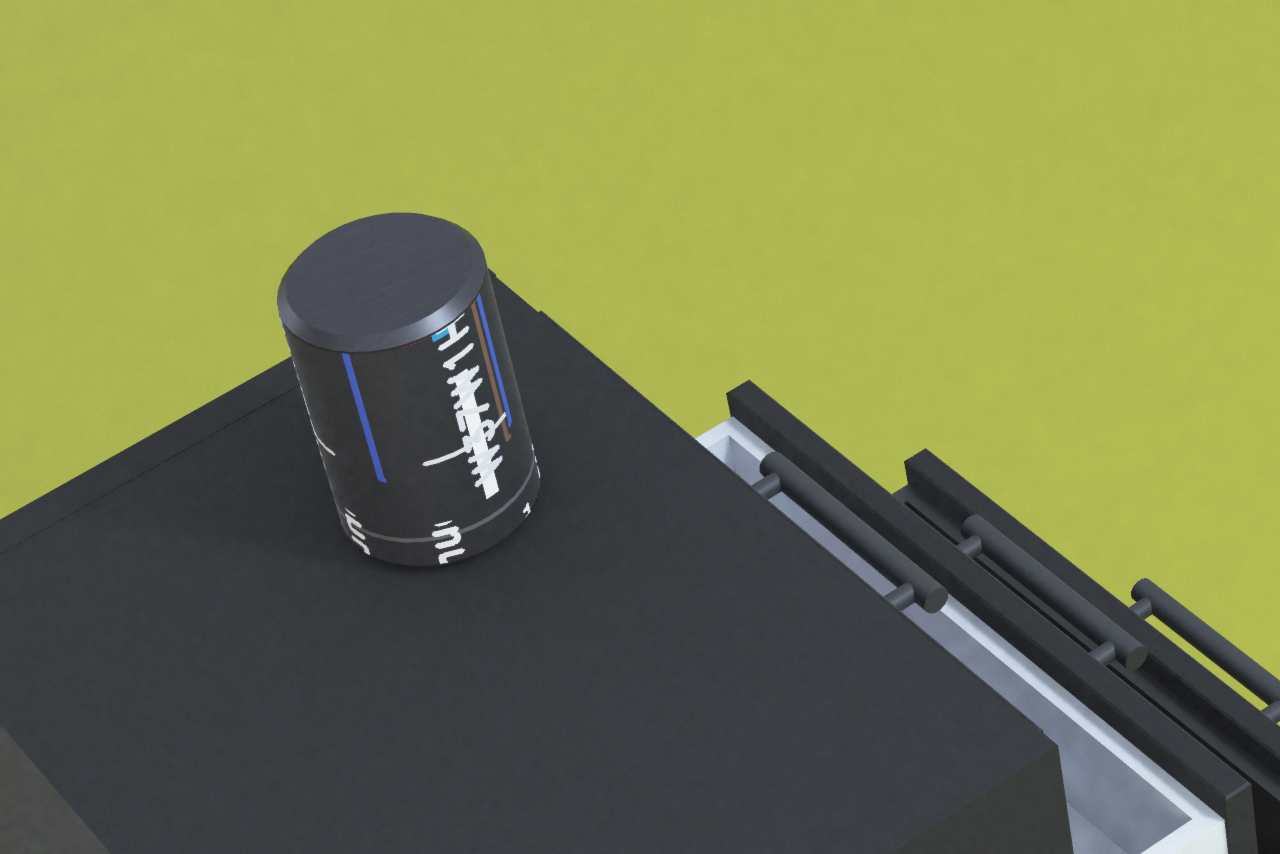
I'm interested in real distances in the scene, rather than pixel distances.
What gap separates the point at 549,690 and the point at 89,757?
16.2 centimetres

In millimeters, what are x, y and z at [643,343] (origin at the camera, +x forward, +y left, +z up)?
(2225, -2, 47)

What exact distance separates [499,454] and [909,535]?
21.8 cm

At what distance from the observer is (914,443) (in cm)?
212.5

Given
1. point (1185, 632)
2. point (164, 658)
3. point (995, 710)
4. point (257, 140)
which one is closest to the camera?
point (995, 710)

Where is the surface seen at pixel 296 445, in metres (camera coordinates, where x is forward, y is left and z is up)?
(1.485, 0.128, -0.007)

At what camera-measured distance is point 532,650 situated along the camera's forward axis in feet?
4.533

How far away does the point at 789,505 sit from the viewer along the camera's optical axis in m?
1.615

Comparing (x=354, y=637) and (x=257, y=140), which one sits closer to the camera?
(x=354, y=637)

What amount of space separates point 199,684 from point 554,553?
134 mm

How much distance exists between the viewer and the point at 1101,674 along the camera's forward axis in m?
1.478

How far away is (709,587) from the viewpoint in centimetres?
139.0

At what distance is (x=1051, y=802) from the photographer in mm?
1319

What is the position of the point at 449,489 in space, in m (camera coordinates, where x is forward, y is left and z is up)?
(1.395, 0.067, -0.022)

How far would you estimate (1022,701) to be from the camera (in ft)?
4.962

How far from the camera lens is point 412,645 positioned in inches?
54.88

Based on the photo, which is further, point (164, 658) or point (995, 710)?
point (164, 658)

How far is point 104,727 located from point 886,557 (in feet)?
0.955

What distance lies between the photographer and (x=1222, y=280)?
218.2cm

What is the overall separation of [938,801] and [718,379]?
2.983 feet

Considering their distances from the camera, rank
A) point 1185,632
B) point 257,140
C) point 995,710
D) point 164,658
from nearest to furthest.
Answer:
point 995,710 < point 164,658 < point 1185,632 < point 257,140

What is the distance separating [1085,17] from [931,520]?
748 mm

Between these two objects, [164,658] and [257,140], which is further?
[257,140]
